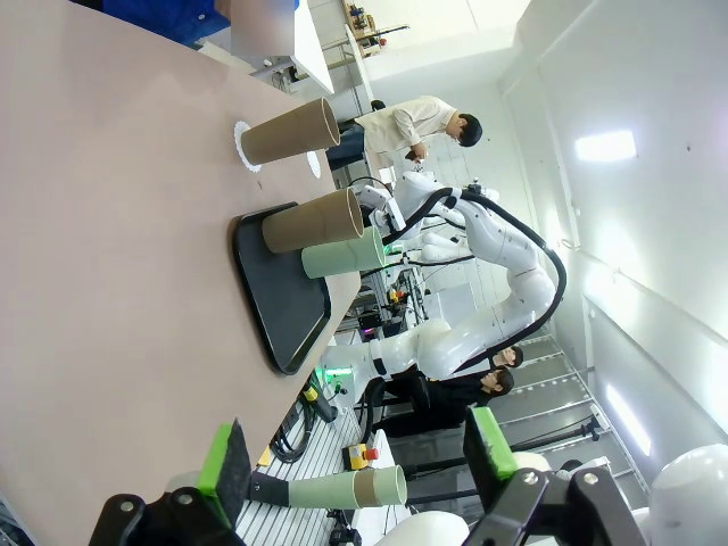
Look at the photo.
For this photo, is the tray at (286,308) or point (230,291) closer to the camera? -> Looks like point (230,291).
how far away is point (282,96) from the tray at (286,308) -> 56.7 centimetres
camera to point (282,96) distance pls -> Point (282,96) sits about 94.9 centimetres away.
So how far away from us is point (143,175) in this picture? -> The camera is 40.4 centimetres from point (143,175).
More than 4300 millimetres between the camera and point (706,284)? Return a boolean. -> False
